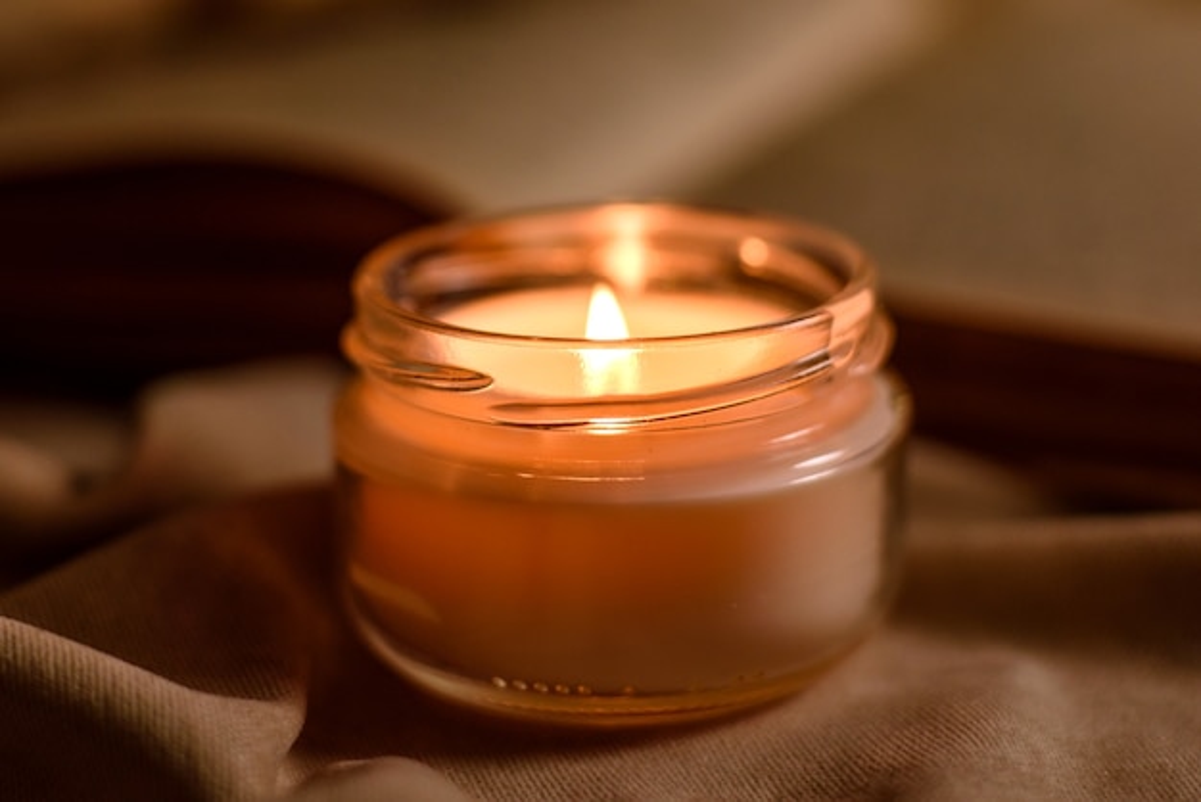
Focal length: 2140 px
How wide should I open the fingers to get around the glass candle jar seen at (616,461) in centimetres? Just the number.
6.9
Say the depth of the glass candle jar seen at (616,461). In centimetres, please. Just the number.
25.6
